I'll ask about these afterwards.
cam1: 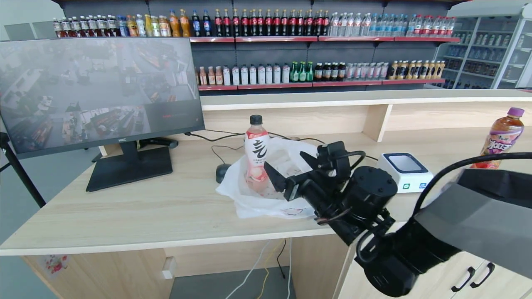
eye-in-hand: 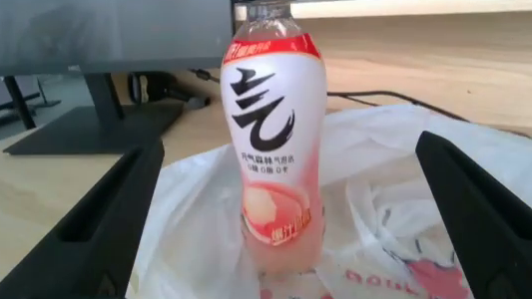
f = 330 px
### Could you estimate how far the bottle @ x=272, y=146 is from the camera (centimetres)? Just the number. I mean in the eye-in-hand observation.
19.7

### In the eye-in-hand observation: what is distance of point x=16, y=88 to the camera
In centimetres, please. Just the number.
88.1

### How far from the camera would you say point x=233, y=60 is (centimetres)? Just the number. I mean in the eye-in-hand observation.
18.7

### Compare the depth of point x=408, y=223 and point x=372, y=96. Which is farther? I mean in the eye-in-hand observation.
point x=372, y=96

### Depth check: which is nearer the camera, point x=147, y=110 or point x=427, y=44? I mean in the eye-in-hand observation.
point x=427, y=44

